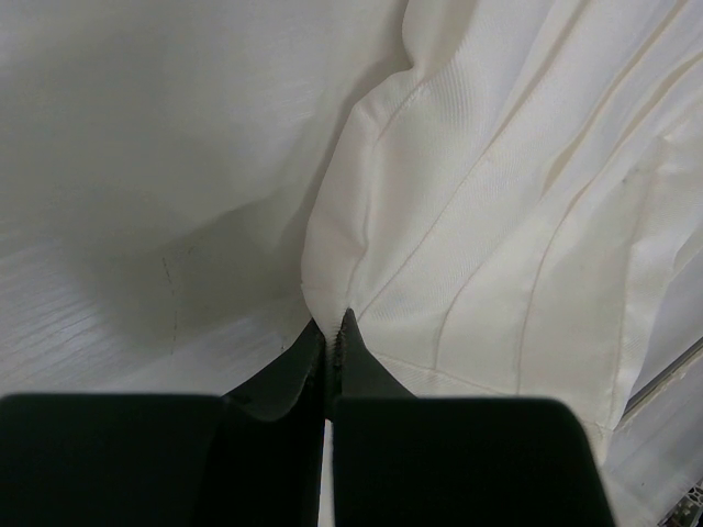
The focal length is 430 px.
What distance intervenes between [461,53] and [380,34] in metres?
0.029

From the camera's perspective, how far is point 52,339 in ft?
0.392

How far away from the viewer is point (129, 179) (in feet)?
0.371

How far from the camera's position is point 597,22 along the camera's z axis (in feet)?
0.569

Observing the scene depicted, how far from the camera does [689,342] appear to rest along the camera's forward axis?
420 millimetres

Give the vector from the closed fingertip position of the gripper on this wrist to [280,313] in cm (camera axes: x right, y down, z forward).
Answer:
(-1.9, 0.0, 0.6)

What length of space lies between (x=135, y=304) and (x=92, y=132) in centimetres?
5.0

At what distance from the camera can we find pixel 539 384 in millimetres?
282

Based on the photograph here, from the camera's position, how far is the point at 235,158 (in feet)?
0.410

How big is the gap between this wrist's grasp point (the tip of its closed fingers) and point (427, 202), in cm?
5.6

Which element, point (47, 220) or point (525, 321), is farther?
point (525, 321)

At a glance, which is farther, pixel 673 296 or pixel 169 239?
pixel 673 296

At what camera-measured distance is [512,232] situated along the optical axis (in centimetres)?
20.9

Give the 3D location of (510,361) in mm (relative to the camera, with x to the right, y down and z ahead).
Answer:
(95, 56, 257)

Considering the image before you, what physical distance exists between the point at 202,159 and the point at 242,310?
5.2 centimetres

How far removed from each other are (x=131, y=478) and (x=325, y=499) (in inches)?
1.72

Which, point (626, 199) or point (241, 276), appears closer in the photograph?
point (241, 276)

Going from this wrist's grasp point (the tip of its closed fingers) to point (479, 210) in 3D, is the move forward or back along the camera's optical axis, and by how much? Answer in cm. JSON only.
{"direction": "forward", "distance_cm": 3.7}

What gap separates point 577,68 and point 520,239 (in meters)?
0.080

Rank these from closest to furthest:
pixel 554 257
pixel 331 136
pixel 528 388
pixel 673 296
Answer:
1. pixel 331 136
2. pixel 554 257
3. pixel 528 388
4. pixel 673 296

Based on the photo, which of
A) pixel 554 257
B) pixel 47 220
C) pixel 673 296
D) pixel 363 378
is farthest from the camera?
pixel 673 296

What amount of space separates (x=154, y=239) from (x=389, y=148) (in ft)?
0.266

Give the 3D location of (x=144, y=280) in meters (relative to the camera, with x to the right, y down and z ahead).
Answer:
(-0.061, 0.004, 0.126)

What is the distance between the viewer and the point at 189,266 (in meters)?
0.131

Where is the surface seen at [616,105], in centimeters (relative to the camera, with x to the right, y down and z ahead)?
(12.8, -7.8, 20.6)

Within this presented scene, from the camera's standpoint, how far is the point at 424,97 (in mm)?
145

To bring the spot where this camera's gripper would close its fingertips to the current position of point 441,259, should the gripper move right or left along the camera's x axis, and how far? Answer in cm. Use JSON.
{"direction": "right", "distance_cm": 4.5}
